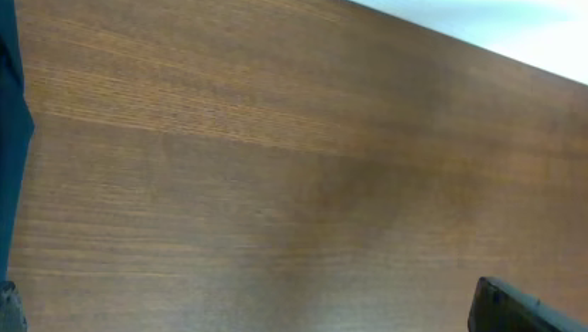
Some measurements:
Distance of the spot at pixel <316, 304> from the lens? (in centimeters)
Around 40.8 cm.
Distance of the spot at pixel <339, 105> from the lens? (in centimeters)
Around 42.8 cm.
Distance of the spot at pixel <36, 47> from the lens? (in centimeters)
Around 28.4 cm.
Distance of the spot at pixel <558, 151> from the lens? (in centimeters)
Around 63.8 cm.
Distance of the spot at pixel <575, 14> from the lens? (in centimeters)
Around 46.5 cm.
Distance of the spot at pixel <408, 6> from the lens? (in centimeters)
Around 45.2 cm.
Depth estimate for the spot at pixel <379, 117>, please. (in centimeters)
Around 45.5 cm.
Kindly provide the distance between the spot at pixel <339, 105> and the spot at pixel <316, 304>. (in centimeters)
Around 17.7 cm.
